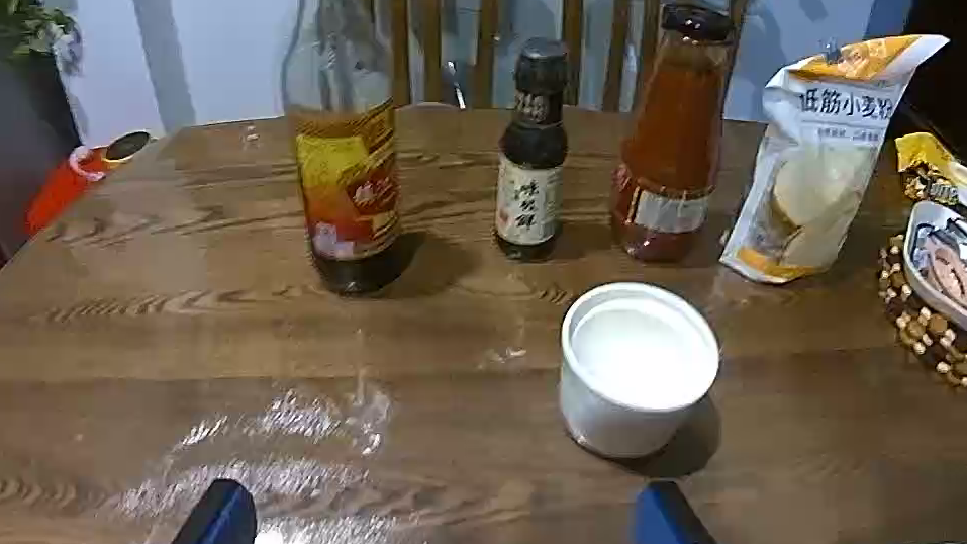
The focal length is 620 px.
Does the small dark bottle at (x=532, y=153) measure narrower than 6 centimeters? Answer in JSON.
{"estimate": true}
one word, left or right: which side of the small white cup-shaped bowl at (x=638, y=369) is the yellow-capped bottle at (x=343, y=122) on in the picture? Answer in JSON.
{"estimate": "left"}
Answer down or up: on screen, which way is the small white cup-shaped bowl at (x=638, y=369) from the small dark bottle at (x=532, y=153)? Answer in JSON.
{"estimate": "down"}
When the small white cup-shaped bowl at (x=638, y=369) is moved to the flour bag at (x=818, y=164), is the motion up or down in the image? Answer in JSON.
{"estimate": "up"}
Determine if the yellow-capped bottle at (x=343, y=122) sits right or left of the flour bag at (x=818, y=164) in the picture. Answer in JSON.
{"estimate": "left"}
